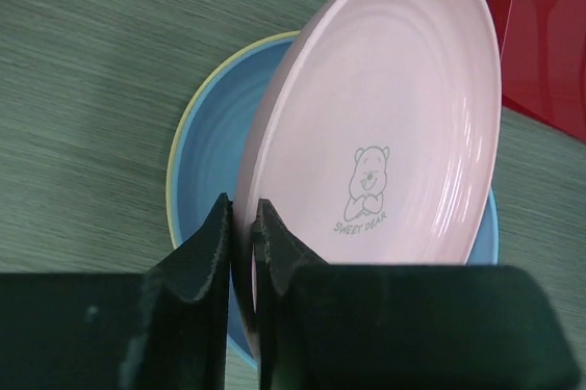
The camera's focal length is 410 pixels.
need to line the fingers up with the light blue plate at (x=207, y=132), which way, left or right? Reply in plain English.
Relative to the end effector, the light blue plate at (x=207, y=132) falls on the left.
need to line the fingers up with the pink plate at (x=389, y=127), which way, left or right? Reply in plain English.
Relative to the end effector, the pink plate at (x=389, y=127) falls on the right.
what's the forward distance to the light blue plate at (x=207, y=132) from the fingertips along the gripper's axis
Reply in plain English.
For the fingertips to be even with the light blue plate at (x=207, y=132), the arm must advance 0.071 metres.
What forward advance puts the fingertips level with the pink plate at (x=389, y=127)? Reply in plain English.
The gripper's remaining advance to be level with the pink plate at (x=389, y=127) is 0.056 metres.
